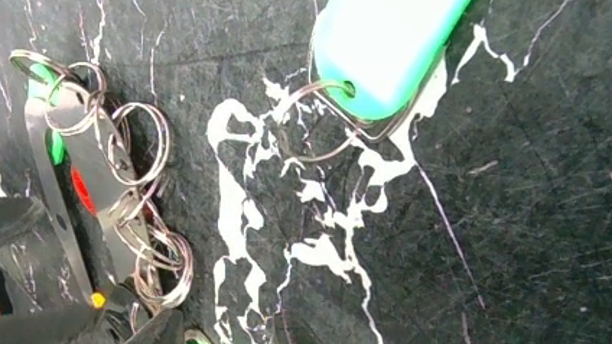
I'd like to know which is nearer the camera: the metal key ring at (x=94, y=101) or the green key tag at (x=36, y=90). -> the metal key ring
